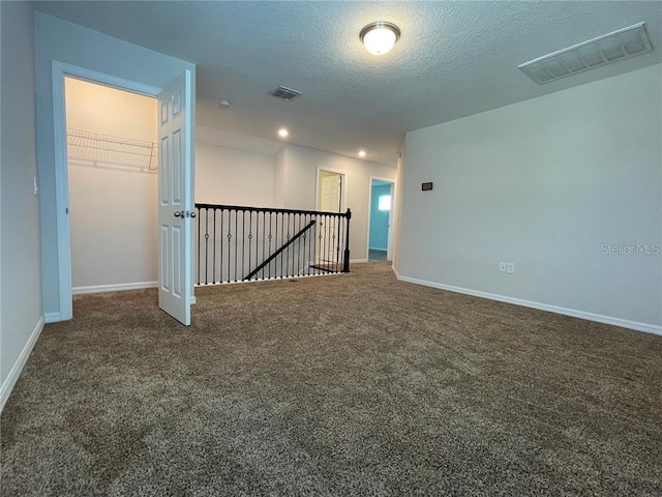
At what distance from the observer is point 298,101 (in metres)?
3.66

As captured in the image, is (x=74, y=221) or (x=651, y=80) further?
(x=74, y=221)

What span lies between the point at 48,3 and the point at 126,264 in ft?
7.98

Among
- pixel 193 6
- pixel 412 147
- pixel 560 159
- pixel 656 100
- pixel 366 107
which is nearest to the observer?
pixel 193 6

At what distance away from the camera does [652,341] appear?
245 cm

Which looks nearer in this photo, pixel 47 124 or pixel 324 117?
pixel 47 124

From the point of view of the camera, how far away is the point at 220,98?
3.64 meters

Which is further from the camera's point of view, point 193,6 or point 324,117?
point 324,117

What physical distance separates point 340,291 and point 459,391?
2.33 meters

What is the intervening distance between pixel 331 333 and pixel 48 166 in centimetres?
255

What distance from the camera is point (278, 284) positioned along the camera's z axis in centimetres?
417

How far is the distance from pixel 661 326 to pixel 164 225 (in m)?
4.46

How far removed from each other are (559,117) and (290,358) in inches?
140

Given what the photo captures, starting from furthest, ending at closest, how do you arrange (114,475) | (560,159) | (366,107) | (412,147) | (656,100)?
(412,147), (366,107), (560,159), (656,100), (114,475)

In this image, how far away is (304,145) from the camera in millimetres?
5832

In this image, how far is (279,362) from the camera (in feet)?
6.07

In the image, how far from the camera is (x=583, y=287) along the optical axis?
9.91 ft

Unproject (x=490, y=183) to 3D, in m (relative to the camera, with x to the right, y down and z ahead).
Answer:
(1.98, -0.80, 3.73)

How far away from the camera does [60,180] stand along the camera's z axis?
7.84ft

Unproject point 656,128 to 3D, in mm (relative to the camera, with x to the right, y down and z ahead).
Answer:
(2831, -1040, 2625)

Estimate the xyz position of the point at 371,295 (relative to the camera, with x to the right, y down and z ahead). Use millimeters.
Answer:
(498, 573, 3676)

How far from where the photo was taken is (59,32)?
2.33 meters

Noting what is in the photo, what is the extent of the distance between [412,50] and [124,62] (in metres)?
2.44
